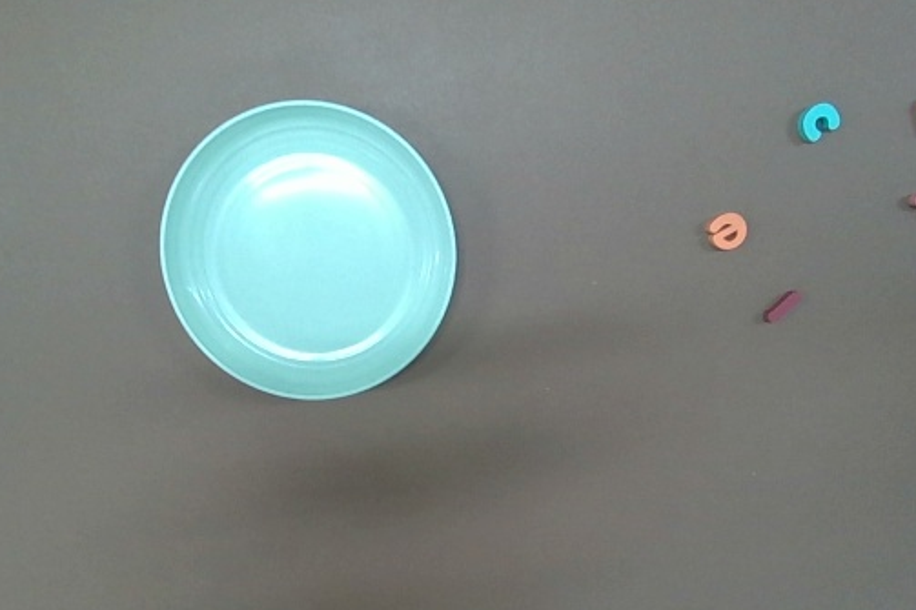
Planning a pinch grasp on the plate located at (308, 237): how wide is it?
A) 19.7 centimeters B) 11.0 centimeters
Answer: A)
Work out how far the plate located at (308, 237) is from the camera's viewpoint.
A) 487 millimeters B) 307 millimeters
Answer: A)
